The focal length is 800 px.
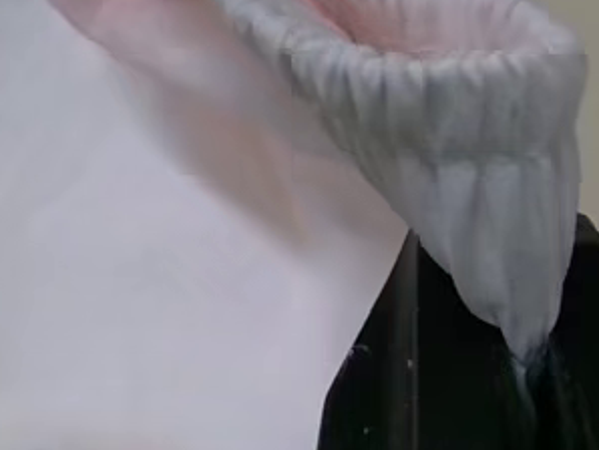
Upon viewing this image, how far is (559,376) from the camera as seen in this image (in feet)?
0.197

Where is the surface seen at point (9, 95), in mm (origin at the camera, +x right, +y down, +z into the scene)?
(-69, -32, 200)

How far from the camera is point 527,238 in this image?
0.201ft

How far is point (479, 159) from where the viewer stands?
0.060 metres

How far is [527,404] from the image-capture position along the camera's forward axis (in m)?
0.062

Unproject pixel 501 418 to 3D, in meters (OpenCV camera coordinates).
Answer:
(0.015, 0.014, 0.058)

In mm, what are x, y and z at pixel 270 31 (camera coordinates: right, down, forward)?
(-2, -16, 67)

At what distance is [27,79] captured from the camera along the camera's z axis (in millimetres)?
201

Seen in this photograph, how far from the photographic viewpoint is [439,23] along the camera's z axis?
70mm

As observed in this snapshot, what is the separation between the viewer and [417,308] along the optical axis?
0.209ft

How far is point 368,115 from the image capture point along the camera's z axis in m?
0.060

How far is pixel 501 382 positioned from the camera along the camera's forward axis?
0.060 meters
